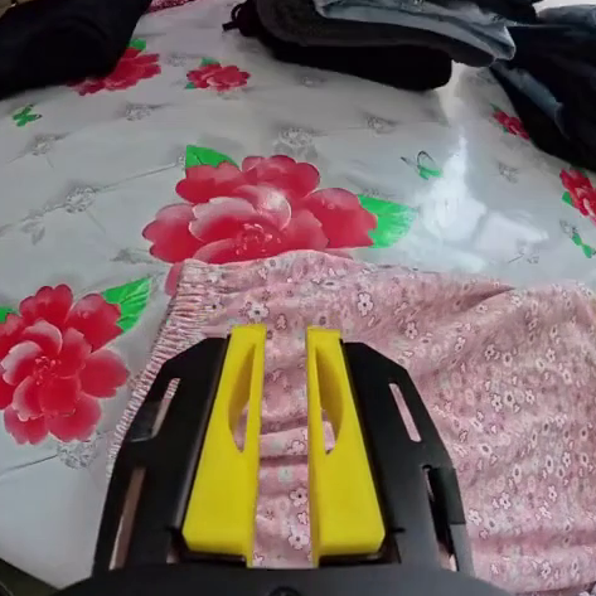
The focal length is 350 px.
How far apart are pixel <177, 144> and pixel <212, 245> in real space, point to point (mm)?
approx 146mm

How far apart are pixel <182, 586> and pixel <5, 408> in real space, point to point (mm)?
approx 271mm

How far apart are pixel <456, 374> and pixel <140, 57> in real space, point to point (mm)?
approx 598mm

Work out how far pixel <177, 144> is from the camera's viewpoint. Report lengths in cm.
Close to 35.9cm.

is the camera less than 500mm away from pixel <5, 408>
yes

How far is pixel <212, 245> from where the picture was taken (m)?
I'd estimate 0.306m.

